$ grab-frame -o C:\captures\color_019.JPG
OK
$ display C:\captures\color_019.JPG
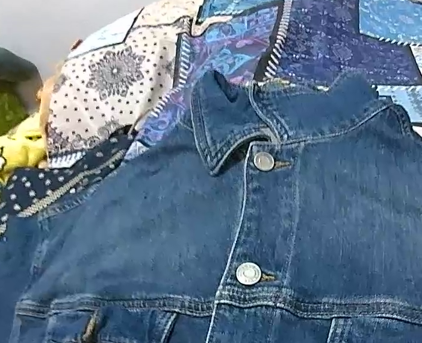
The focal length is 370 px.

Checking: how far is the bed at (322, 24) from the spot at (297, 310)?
45.3 cm
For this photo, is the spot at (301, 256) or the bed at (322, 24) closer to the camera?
The spot at (301, 256)
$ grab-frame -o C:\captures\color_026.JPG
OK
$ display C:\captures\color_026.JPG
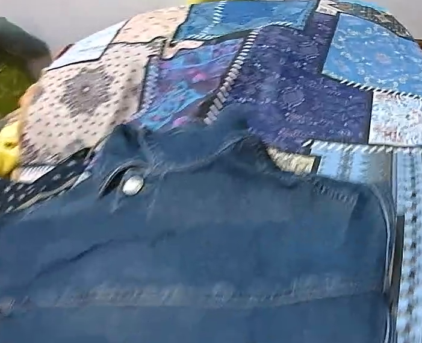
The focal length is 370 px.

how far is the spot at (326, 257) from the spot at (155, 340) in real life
14.4 cm
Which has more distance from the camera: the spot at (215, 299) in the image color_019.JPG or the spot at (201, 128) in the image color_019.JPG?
The spot at (201, 128) in the image color_019.JPG
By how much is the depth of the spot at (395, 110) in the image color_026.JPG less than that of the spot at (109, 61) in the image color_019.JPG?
14.9 cm
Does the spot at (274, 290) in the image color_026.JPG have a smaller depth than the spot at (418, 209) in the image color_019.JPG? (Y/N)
N
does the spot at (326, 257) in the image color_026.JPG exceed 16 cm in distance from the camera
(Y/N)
Y
